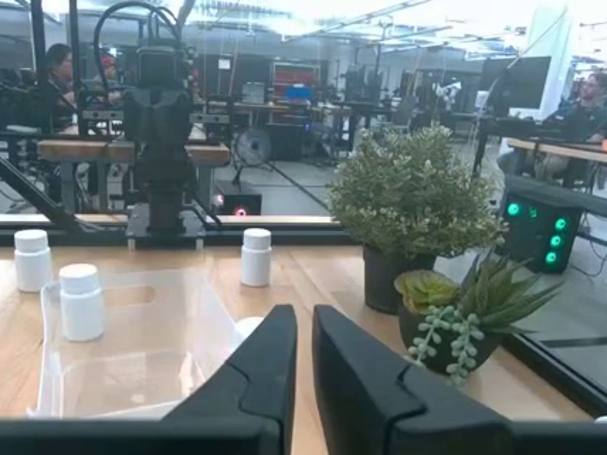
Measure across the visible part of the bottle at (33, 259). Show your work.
Actual span: about 7.4 cm
Edge pixels: (33, 230), (33, 291)
Span in pixels = 291 - 230 = 61 px
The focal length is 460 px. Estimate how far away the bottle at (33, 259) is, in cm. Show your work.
Distance from the camera = focal length * actual span / span in pixels = 460 * 7.4 / 61 = 55.8 cm
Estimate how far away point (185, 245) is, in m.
0.752
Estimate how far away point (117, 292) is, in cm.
42.5
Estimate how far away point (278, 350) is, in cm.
7.8
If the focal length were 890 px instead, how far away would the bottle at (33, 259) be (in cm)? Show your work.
Distance from the camera = focal length * actual span / span in pixels = 890 * 7.4 / 61 = 108.0 cm
